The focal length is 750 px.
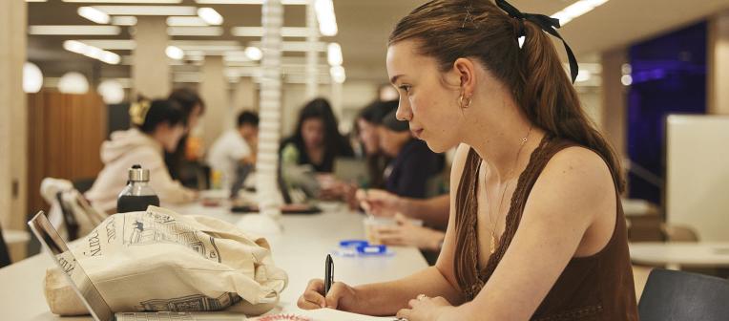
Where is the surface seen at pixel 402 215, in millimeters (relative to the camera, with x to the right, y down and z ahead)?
(145, 210, 2887)

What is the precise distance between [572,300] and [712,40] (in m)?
9.27

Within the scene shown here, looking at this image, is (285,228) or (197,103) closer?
(285,228)

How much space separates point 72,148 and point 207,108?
3567 millimetres

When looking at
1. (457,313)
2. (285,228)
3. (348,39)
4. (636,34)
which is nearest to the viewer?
(457,313)

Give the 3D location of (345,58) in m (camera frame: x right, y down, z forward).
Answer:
(-0.39, -2.12, 15.70)

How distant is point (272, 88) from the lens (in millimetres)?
3215

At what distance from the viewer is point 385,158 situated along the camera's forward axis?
14.1ft

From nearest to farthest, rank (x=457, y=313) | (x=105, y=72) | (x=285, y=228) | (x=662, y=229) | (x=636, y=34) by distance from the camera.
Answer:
(x=457, y=313) → (x=285, y=228) → (x=662, y=229) → (x=636, y=34) → (x=105, y=72)

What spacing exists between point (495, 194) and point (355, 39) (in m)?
10.5

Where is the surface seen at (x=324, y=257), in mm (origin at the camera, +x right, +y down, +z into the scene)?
(-125, 307, 2383)

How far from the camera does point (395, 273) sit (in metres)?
2.08

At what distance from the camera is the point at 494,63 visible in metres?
1.41

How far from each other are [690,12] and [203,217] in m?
8.37

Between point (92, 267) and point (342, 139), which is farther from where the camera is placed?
point (342, 139)

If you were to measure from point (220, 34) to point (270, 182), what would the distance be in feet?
32.0

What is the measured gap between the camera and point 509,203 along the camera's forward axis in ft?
4.83

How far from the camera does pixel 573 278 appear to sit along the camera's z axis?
1.35m

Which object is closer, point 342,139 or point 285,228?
point 285,228

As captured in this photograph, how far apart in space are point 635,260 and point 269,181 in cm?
183

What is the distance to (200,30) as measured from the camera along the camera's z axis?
12023 millimetres

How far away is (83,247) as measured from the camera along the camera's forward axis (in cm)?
139

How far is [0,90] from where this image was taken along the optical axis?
479 cm
